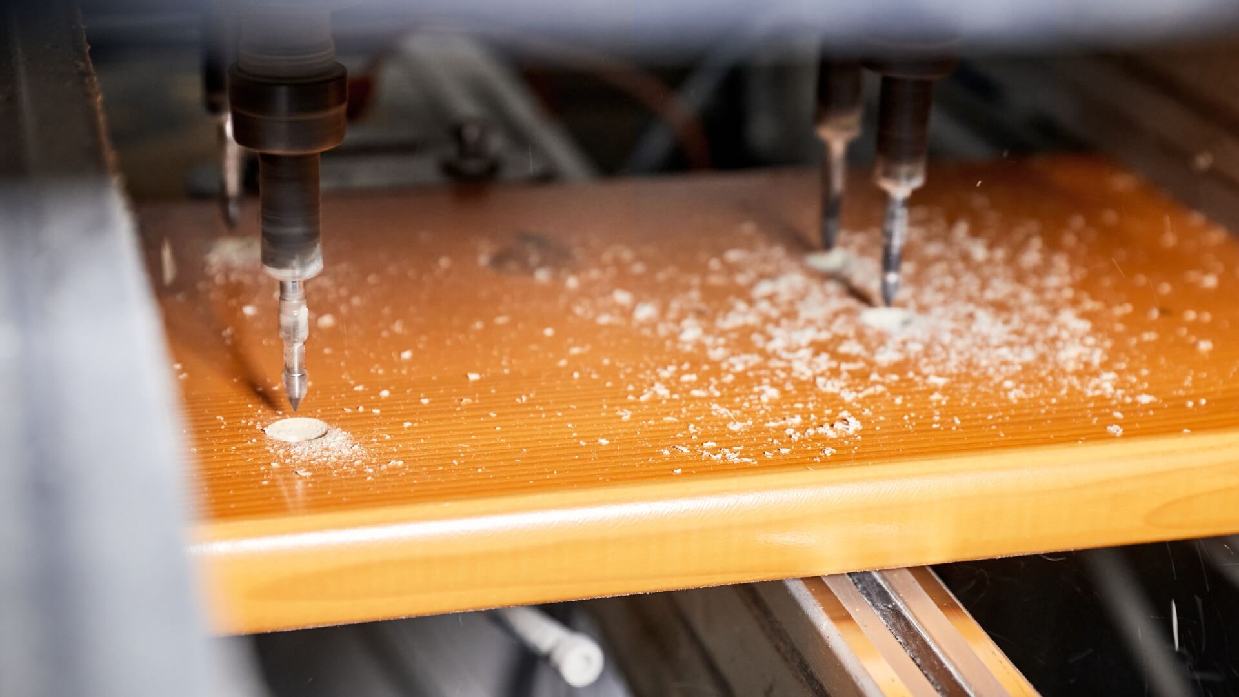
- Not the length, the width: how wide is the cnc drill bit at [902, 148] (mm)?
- 15 millimeters
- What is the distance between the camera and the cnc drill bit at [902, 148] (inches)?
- 22.0 inches
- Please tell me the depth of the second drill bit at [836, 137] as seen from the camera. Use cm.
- 60.9 centimeters
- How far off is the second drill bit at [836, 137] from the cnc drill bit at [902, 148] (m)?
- 0.053 meters
